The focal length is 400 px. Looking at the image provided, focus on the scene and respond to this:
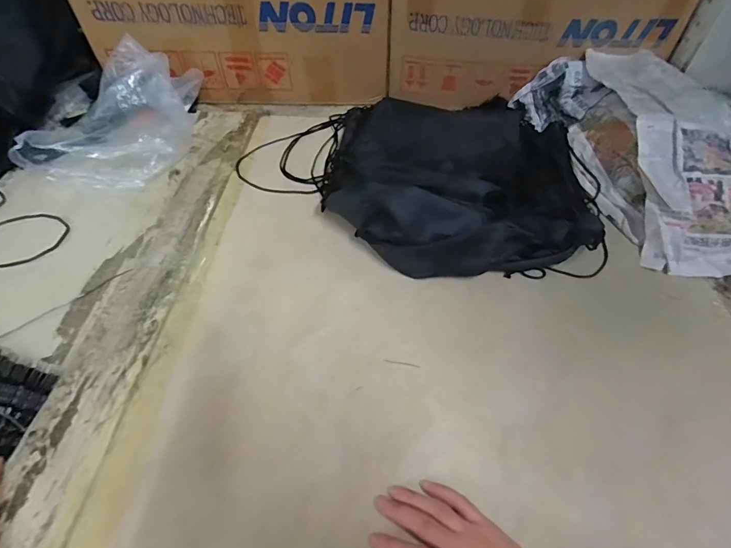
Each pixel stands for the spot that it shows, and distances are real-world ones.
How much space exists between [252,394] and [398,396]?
0.538ft

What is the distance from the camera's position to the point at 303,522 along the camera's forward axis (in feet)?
1.30

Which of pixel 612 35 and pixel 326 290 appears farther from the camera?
pixel 612 35

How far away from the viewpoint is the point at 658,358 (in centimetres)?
49.3

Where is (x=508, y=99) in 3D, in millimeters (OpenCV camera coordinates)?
(315, -382, 841)

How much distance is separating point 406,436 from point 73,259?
518mm

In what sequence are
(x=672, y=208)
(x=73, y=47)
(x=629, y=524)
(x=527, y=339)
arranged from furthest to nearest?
(x=73, y=47) > (x=672, y=208) > (x=527, y=339) > (x=629, y=524)

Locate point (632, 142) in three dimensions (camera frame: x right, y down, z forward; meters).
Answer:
(0.424, -0.209, 0.601)

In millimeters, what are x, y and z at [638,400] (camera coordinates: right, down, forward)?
(324, 149, 465)

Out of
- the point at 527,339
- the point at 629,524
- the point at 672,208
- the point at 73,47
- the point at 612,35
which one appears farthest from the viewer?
the point at 73,47

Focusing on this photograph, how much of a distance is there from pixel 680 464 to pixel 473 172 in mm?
418

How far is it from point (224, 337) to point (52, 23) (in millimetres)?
792

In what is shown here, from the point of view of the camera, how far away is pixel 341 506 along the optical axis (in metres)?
0.41

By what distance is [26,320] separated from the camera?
534mm

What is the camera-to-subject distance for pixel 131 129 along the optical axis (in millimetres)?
766

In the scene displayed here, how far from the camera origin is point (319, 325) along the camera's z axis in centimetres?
53.6

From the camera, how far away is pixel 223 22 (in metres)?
0.77

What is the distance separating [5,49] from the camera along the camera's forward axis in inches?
30.07

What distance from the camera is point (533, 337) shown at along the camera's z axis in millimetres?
514

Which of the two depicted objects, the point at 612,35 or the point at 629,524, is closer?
the point at 629,524

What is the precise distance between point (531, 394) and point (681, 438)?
0.17 metres

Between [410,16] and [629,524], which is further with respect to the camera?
[410,16]

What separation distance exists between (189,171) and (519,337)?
613mm
